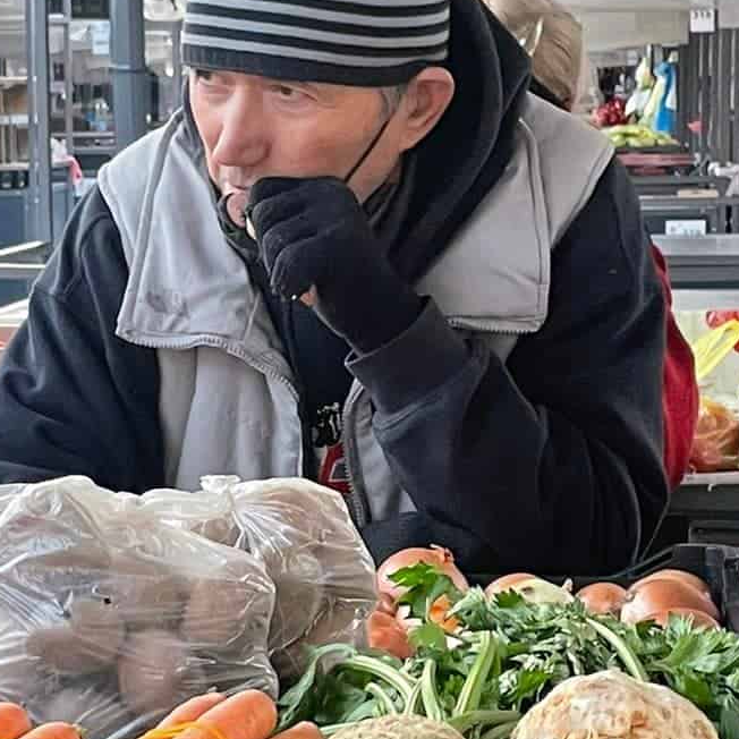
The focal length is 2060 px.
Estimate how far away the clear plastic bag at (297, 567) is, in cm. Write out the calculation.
Edges: (208, 478), (292, 683)
True size ≈ 19.9 cm
Size in pixels = √((292 − 208)² + (683 − 478)²) = 222 px
Distance = focal length × true size ÷ size in pixels = 2060 × 19.9 ÷ 222 = 184.7 cm
